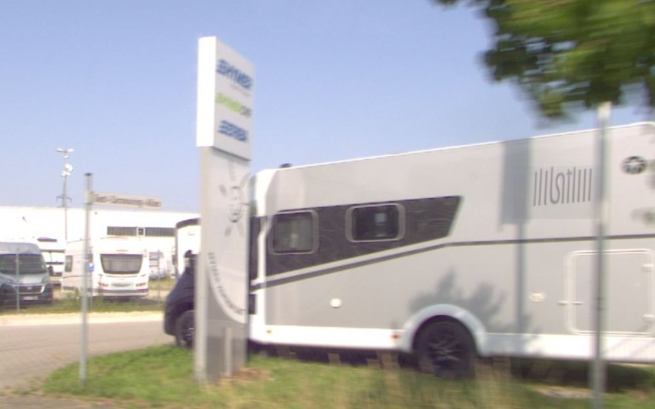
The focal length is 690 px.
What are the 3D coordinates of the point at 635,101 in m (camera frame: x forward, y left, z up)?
(2.65, -1.05, 0.33)

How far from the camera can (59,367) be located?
8871 mm

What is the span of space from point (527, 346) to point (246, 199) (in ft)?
12.5

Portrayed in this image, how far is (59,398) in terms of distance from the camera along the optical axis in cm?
688

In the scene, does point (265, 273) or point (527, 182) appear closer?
point (527, 182)

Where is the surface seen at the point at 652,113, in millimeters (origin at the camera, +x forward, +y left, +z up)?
(3060, -1279, 337)

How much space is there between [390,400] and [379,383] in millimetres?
1115

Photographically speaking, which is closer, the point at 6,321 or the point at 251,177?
the point at 251,177

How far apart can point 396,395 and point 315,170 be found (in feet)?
11.6

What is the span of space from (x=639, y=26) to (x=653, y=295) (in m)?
6.18

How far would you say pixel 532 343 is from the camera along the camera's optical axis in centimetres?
808

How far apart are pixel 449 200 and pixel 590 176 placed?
1519 millimetres

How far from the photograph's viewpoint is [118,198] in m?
7.82

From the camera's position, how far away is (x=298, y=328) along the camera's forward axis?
9.50 metres

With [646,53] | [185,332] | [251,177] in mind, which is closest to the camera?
[646,53]

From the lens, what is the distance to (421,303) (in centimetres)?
874

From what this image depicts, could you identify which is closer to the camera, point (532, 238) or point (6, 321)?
point (532, 238)

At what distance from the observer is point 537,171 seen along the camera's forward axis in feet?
27.1

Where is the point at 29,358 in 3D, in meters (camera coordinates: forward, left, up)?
(9.86, 4.56, -2.26)

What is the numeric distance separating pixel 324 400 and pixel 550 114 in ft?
15.2

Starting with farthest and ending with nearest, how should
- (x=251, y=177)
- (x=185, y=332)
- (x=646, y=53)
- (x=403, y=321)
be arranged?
(x=185, y=332) → (x=251, y=177) → (x=403, y=321) → (x=646, y=53)

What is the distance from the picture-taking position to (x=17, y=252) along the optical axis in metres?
24.2

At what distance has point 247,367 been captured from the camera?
912 centimetres
